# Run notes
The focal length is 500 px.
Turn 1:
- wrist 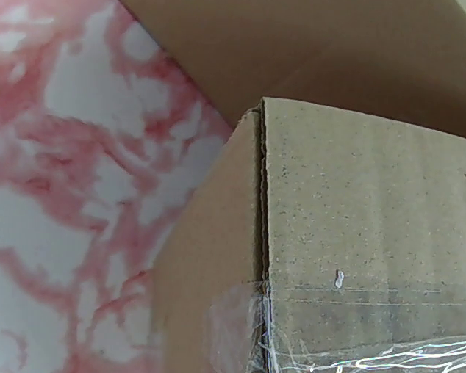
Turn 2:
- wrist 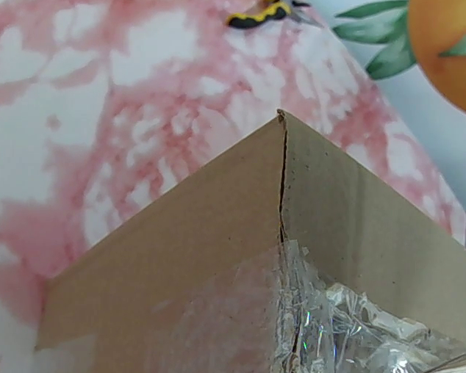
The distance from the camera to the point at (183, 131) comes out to 334 mm.
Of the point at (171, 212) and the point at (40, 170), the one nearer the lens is the point at (171, 212).
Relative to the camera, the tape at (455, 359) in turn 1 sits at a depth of 102 mm.
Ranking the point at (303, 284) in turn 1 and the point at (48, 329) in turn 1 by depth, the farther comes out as the point at (48, 329) in turn 1.
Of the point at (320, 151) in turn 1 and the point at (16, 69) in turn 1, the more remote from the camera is the point at (16, 69) in turn 1.
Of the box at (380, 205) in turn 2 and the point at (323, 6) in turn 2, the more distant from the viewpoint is the point at (323, 6) in turn 2.
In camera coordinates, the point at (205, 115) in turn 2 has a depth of 356 mm.
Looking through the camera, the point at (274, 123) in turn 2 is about 121 mm away.
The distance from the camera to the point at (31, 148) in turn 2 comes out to 253 mm.
